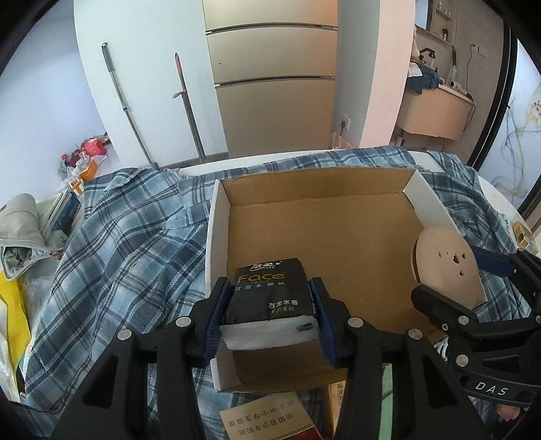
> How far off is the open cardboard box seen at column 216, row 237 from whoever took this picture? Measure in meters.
I'd say 0.164 meters.
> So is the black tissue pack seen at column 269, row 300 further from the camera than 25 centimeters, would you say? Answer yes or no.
No.
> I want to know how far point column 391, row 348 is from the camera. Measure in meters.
Close to 0.061 meters.
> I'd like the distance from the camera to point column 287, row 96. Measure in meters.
Approximately 0.760 meters.
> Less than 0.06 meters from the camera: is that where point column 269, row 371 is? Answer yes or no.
No.
